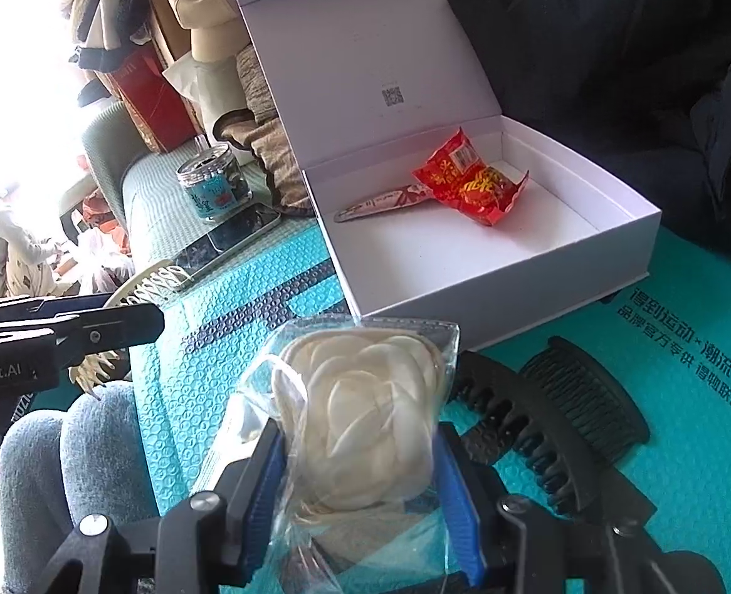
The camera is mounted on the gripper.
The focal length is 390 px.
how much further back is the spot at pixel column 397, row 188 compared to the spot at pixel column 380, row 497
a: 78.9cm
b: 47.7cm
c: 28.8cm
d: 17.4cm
c
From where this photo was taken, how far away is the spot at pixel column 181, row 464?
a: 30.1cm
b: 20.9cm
b
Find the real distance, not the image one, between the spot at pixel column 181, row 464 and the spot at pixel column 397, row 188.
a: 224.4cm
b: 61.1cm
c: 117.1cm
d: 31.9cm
d
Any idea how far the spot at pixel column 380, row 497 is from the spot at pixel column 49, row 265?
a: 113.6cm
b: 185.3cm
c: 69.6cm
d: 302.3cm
b
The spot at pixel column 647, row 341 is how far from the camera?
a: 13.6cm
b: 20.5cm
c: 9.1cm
b
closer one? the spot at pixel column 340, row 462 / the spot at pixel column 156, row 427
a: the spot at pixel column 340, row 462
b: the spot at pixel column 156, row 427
a
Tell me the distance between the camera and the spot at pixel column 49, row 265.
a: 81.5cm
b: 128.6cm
b
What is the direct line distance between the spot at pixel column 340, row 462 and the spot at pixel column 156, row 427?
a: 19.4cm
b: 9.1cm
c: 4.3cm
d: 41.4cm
a
